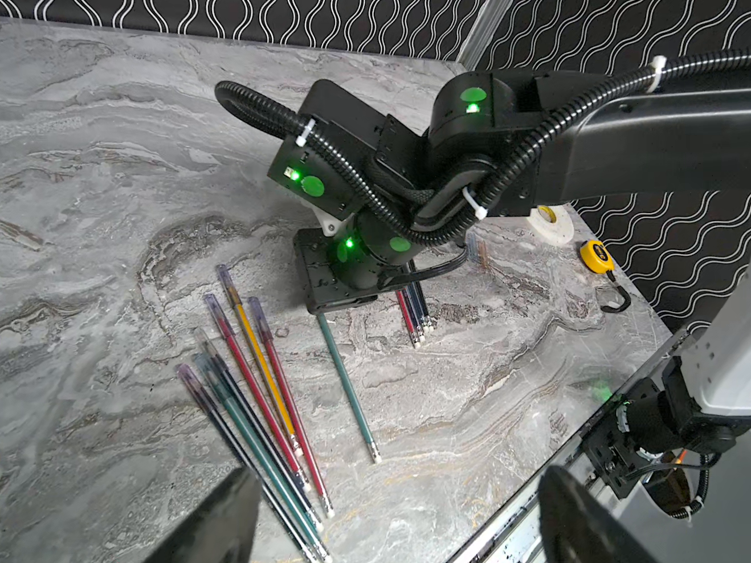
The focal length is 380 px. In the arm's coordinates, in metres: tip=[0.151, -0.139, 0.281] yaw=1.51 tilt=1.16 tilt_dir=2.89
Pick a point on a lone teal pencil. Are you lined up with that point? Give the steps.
Lone teal pencil: pixel (348, 391)
Where the gripper would land, going straight down: (256, 557)
Offset right in the image ≈ 0.060 m
Offset up in the image ≈ 0.131 m
Image right, in the arm's axes = (cos(yaw), sin(yaw)) = (cos(1.51), sin(1.51)) = (0.061, 0.998)
Image up, in the arm's axes = (-sin(yaw), cos(yaw)) = (-0.998, 0.061)
Move = offset right * image right + offset up * image up = 0.060 * (0.061, 0.998) + 0.131 * (-0.998, 0.061) = (-0.127, 0.068) m
New position = tip + move = (0.151, -0.139) + (-0.127, 0.068) = (0.024, -0.071) m
Distance to move = sqrt((-0.127)^2 + 0.068^2) = 0.144 m
Lined up (within 0.02 m)? 0.144 >= 0.02, so no
